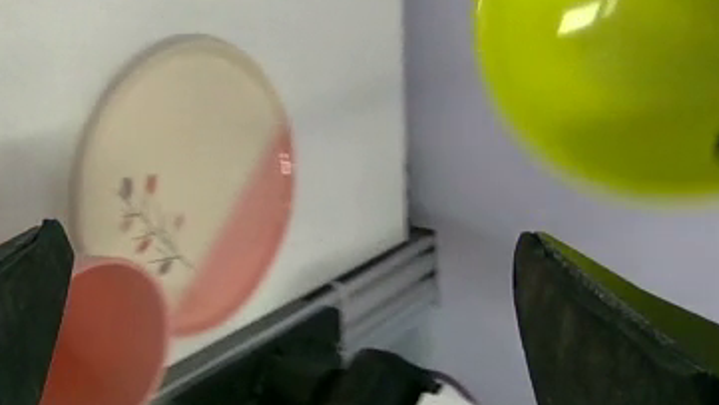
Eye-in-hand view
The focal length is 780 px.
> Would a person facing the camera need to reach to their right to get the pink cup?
Yes
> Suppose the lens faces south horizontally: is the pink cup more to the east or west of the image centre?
East
